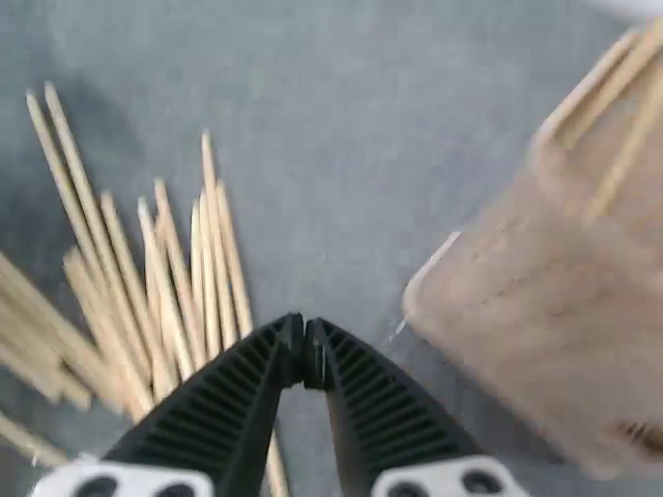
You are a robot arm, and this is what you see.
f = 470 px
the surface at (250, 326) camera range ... 25.1 cm
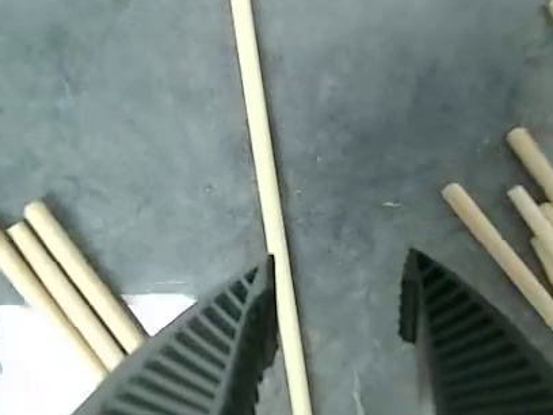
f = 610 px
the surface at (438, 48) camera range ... 17.2 cm
